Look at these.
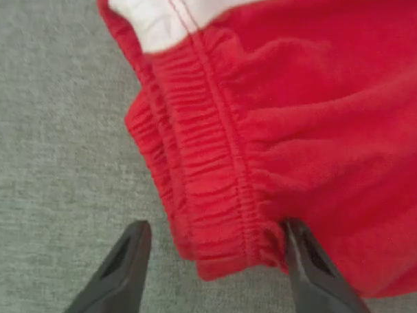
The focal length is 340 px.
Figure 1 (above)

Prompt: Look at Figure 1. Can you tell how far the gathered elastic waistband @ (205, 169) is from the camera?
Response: Looks like 10.5 centimeters.

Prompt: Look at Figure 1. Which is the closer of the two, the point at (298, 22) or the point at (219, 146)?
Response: The point at (219, 146) is closer.

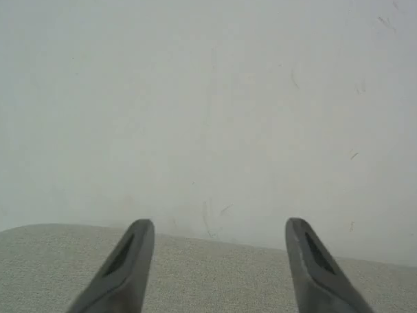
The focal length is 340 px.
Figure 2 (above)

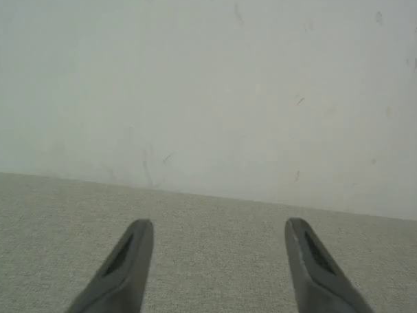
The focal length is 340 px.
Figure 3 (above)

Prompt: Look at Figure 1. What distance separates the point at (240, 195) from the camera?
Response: Looks like 10.3 centimeters.

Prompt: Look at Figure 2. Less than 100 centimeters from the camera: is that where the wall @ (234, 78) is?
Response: Yes

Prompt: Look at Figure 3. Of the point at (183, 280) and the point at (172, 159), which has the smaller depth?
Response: The point at (183, 280), it seems.

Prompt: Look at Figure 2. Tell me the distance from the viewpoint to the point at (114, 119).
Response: That's 58.2 centimeters.

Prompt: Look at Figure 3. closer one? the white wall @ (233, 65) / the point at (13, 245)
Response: The point at (13, 245) is closest.

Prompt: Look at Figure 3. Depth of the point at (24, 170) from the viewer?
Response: Looks like 59.6 centimeters.

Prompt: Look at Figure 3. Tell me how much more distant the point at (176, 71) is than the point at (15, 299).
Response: Approximately 27.7 centimeters.

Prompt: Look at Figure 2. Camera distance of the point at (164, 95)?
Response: It's roughly 55.7 centimeters from the lens.

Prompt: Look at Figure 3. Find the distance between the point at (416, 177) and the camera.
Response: It's 57.8 centimeters away.

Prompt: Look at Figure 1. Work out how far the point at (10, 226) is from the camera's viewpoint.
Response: It's 12.4 centimeters away.

